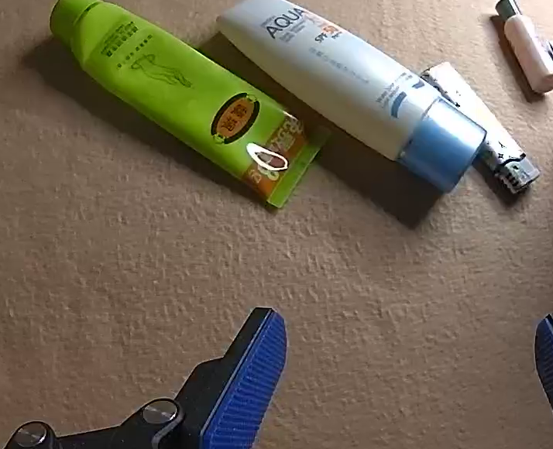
### distance from camera to the blue cap near (442,146)? Use metres. Format: JSON
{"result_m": 0.197}

### distance from camera to the spot at (75,271)? Use metres. Format: JSON
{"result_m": 0.188}

### distance from camera to the green tube near (175,89)? Use metres. Format: JSON
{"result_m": 0.209}

### distance from camera to the silver patterned tube near (500,152)? Use metres. Format: JSON
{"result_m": 0.220}

